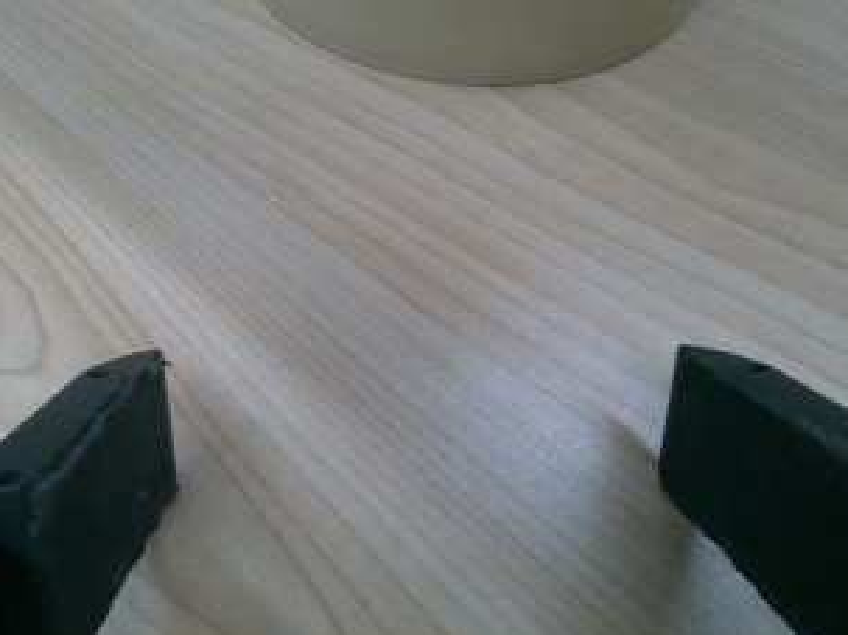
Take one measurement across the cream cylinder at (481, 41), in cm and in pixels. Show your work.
True span ≈ 8.7 cm
Opposite edges: (312, 41), (659, 41)
Span in the image = 659 - 312 = 347 px
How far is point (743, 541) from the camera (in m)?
0.074
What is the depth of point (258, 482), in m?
0.101
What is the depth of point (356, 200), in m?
0.130
